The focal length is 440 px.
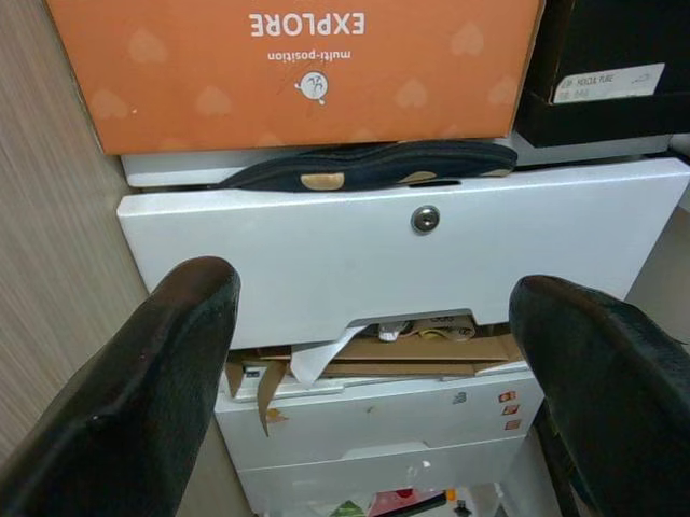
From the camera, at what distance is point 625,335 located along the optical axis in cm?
6.9

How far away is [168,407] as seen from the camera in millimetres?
66

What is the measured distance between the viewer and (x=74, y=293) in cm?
26.7

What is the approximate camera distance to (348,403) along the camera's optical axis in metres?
0.520

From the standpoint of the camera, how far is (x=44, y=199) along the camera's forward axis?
0.242 meters

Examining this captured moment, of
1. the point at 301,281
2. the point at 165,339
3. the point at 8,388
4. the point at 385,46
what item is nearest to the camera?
the point at 165,339

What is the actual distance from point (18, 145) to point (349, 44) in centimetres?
18.7

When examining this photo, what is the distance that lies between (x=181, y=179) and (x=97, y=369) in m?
0.291

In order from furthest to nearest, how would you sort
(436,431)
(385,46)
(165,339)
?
1. (436,431)
2. (385,46)
3. (165,339)

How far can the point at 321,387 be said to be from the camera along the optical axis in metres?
0.509

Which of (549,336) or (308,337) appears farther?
(308,337)

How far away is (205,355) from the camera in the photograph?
0.079 meters

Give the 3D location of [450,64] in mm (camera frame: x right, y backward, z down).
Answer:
(61, -272, -122)

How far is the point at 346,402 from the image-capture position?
0.517m

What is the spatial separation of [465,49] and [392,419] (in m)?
0.445

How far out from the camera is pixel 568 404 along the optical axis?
8.1cm

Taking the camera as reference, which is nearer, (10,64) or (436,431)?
(10,64)

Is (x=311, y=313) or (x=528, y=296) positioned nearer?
(x=528, y=296)

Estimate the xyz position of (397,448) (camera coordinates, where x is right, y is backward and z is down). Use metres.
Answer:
(0.065, -0.619, 0.265)

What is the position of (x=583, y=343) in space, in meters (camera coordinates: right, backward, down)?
(0.040, -0.076, 0.014)

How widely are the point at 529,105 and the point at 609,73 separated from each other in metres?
0.049

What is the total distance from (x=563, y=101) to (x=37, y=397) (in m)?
0.353

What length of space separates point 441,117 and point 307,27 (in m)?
0.103
